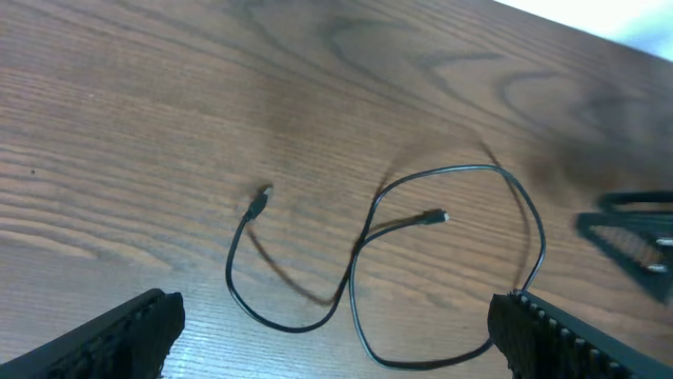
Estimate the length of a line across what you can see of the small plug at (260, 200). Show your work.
Real size ≈ 3.7 cm
Opposite edges: (248, 218), (271, 186)
Size in pixels = sqrt((271 - 248)^2 + (218 - 186)^2) = 39 px
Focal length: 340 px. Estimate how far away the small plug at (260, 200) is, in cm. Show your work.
Distance from the camera = focal length * real size / size in pixels = 340 * 3.7 / 39 = 32.3 cm
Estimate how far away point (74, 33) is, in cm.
29.7
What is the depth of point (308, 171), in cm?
33.0
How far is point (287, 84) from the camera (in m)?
0.33
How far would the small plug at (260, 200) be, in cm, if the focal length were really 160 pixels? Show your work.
Distance from the camera = focal length * real size / size in pixels = 160 * 3.7 / 39 = 15.2 cm
